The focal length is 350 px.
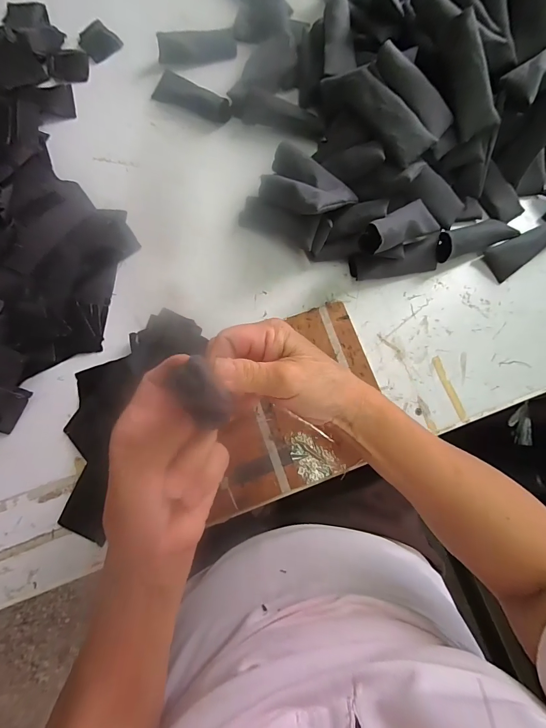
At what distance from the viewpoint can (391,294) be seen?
1.423 feet

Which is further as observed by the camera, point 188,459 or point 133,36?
point 133,36

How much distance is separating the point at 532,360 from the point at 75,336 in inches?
20.86

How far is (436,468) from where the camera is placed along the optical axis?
252mm

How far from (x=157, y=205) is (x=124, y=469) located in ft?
1.232

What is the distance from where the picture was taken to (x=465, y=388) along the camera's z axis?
16.09 inches

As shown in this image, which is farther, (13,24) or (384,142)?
(13,24)

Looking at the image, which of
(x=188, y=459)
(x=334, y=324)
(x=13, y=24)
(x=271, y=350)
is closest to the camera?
(x=188, y=459)

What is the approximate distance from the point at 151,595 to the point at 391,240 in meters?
0.362

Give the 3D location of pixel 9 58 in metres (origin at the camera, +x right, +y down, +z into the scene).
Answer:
(-0.352, -0.408, 0.474)

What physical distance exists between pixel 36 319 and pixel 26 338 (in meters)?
0.023

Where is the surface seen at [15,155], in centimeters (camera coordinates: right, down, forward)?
(-27.8, -22.4, 38.2)

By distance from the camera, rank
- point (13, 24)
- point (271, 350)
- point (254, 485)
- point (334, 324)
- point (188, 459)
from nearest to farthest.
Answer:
1. point (188, 459)
2. point (271, 350)
3. point (254, 485)
4. point (334, 324)
5. point (13, 24)

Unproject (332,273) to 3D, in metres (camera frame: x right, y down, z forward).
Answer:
(0.073, -0.111, 0.435)

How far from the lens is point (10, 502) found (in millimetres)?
374

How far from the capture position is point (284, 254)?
1.444 ft

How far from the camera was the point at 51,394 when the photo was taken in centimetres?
39.4

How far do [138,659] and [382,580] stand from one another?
227 millimetres

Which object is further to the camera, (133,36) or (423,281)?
(133,36)

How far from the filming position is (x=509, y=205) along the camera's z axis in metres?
0.450

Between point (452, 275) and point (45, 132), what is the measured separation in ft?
1.811

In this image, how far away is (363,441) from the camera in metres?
0.265

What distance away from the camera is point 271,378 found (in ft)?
0.760
